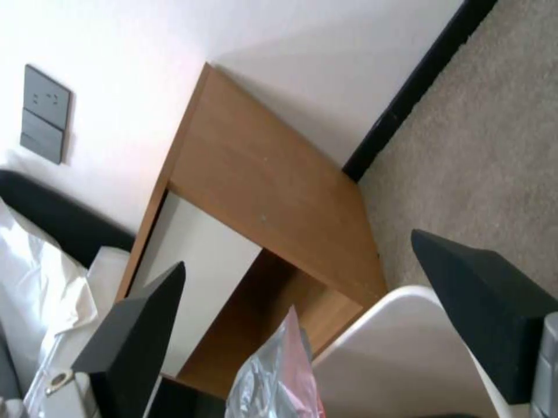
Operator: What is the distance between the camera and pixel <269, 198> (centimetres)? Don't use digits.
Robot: Forty-seven centimetres.
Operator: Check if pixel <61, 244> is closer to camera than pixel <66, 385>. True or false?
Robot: False.
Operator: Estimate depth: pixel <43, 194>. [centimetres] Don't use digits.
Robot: Seventy-four centimetres.
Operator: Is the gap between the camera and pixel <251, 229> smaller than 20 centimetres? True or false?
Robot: False.
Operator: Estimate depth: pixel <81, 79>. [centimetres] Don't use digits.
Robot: Sixty-two centimetres.
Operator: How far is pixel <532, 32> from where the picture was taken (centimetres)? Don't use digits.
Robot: Forty-seven centimetres.
